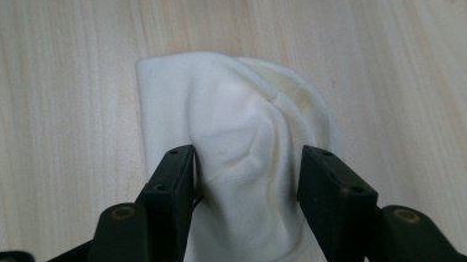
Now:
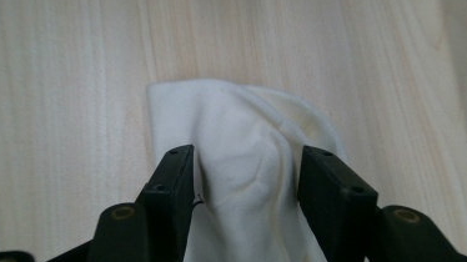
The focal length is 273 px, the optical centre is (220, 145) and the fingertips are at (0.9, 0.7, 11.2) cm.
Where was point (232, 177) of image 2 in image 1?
[224, 151]
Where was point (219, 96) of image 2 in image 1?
[210, 70]
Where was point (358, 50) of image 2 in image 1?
[362, 11]
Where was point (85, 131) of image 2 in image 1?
[80, 116]
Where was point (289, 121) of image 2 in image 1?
[283, 95]
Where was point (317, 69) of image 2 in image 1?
[316, 35]
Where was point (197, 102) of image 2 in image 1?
[188, 77]
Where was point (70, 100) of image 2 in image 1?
[65, 85]
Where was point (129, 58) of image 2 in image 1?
[120, 37]
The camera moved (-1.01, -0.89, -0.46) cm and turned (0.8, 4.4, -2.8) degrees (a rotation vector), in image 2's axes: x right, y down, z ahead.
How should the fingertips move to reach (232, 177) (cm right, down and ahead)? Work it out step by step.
Match in image 1: (224, 151)
Lens distortion: small
With the camera's turn undone = (224, 151) rotated by (-0.8, -4.4, 2.8) degrees = (203, 155)
Parallax in x = 203 − 232 = -29 px
Pixels from centre = 203 − 220 = -17 px
Depth = (focal length × move right − pixels from centre × move ahead) / parallax = (273 × (-1.01) − (-17) × (-0.46)) / (-29) = (-275.73 − 7.82) / (-29) = -283.55 / (-29) = 9.8 cm
Right of the camera = (x − centre x) × depth / focal length = (232 − 220) × 9.8 / 273 = 0.4 cm
Down from the camera = (y − centre y) × depth / focal length = (177 − 145) × 9.8 / 273 = 1.1 cm
Offset = (right, down, depth) − fingertips = (0.4, 1.1, 9.8) − (0.9, 0.7, 11.2) = (-0.5, 0.4, -1.4) cm
Would closing now pinch that exact spot? yes
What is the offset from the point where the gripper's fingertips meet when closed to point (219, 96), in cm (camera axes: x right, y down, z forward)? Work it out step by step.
Match in image 1: (210, 70)
Lens distortion: small
With the camera's turn undone = (210, 70) rotated by (-0.8, -4.4, 2.8) degrees = (193, 73)
Parallax in x = 193 − 219 = -26 px
Pixels from centre = 193 − 220 = -27 px
Depth = (focal length × move right − pixels from centre × move ahead) / parallax = (273 × (-1.01) − (-27) × (-0.46)) / (-26) = (-275.73 − 12.42) / (-26) = -288.15 / (-26) = 11.1 cm
Right of the camera = (x − centre x) × depth / focal length = (219 − 220) × 11.1 / 273 = 0.0 cm
Down from the camera = (y − centre y) × depth / focal length = (96 − 145) × 11.1 / 273 = -2.0 cm
Offset = (right, down, depth) − fingertips = (0.0, -2.0, 11.1) − (0.9, 0.7, 11.2) = (-0.9, -2.7, -0.1) cm
Would closing now pinch that exact spot? no
